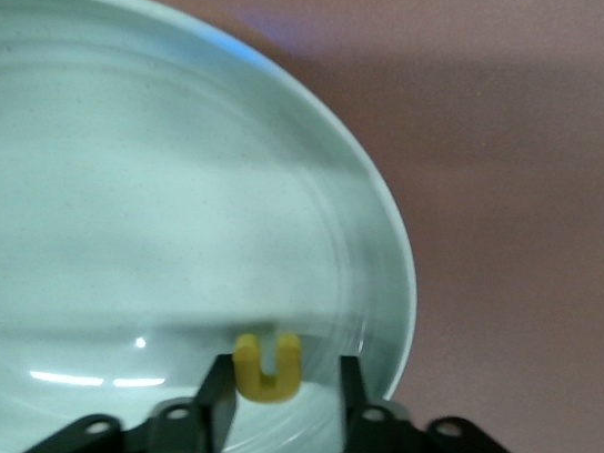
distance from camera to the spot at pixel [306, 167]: 130 millimeters
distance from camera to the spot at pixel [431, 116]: 132 millimeters
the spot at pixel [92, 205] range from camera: 132 millimeters
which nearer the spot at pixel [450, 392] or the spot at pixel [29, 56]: The spot at pixel [29, 56]
